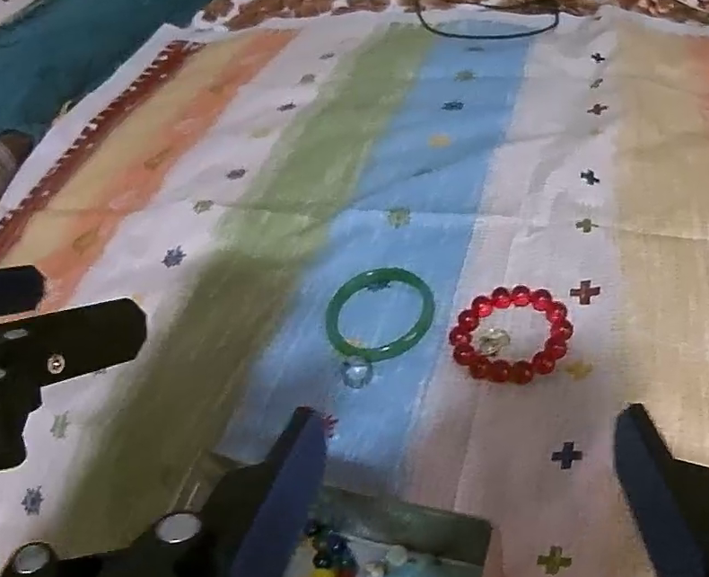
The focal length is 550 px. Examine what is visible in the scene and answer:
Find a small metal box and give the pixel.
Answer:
[470, 560]

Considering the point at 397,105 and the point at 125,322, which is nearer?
the point at 125,322

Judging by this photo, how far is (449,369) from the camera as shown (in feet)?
1.05

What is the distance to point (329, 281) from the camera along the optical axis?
0.40 meters

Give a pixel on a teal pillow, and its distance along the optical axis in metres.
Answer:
[59,56], 0.739 metres

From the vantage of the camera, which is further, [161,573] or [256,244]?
[256,244]

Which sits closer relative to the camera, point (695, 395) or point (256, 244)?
point (695, 395)

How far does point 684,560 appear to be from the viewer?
66 mm

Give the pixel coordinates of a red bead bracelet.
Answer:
[512,335]

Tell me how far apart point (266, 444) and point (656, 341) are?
241 millimetres

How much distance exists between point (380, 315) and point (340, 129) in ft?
0.80

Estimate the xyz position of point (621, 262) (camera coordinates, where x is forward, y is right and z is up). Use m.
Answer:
(0.336, 0.176, 0.017)

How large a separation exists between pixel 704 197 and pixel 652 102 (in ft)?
0.50

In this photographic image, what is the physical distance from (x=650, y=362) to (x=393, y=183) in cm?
25.6

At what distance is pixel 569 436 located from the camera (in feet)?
0.88

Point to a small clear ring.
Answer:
[355, 372]

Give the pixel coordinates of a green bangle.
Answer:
(380, 314)

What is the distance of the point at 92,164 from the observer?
63.1cm

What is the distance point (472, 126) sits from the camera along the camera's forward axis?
0.49 meters

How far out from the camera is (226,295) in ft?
1.35

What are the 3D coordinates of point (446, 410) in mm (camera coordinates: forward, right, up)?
(303, 50, -69)

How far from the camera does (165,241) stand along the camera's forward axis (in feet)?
1.56
